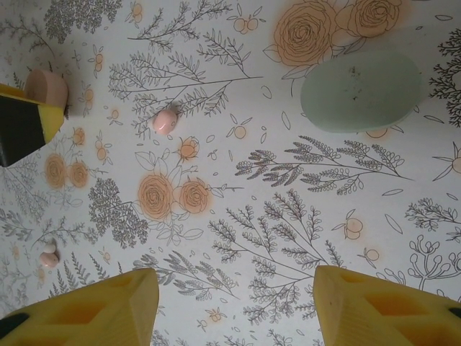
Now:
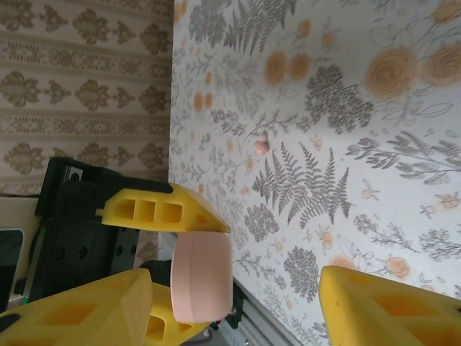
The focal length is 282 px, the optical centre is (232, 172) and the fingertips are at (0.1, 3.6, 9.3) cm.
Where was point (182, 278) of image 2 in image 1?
out of view
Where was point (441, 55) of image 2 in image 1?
[189, 187]
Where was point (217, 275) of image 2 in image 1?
out of view
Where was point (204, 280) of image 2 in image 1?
out of view
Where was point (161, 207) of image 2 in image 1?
out of view
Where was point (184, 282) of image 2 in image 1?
out of view
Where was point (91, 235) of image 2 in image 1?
out of view
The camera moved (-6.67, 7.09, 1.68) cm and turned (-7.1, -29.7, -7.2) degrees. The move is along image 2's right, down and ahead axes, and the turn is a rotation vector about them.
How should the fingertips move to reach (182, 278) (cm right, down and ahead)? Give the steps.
Match in image 1: out of view, so can't triangulate
Estimated depth ~ 12.2 cm
Right of the camera = (x - centre x) * depth / focal length = (182 - 232) * 12.2 / 282 = -2.2 cm
Down from the camera = (y - centre y) * depth / focal length = (278 - 172) * 12.2 / 282 = 4.6 cm
Offset = (right, down, depth) - fingertips = (-2.2, 4.6, 12.2) - (0.1, 3.6, 9.3) = (-2.3, 1.0, 2.9) cm
Between the fingers? no
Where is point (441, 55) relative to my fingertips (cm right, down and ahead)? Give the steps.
Match in image 1: (189, 187)
Lens distortion: small
Without the rotation = (189, 187) rotated by (7.1, 29.7, 7.2) degrees = (341, 155)
Parallax in x = 341 - 441 = -100 px
Pixels from centre = 341 - 232 = 109 px
Depth = (focal length * move right - pixels from centre * move ahead) / parallax = (282 * (-6.67) - 109 * 1.68) / (-100) = (-1880.94 - 183.12) / (-100) = -2064.06 / (-100) = 20.6 cm
Right of the camera ~ 15.5 cm
Down from the camera ~ -8.7 cm
Offset = (right, down, depth) - fingertips = (15.5, -8.7, 20.6) - (0.1, 3.6, 9.3) = (15.4, -12.3, 11.3) cm
Between the fingers? no
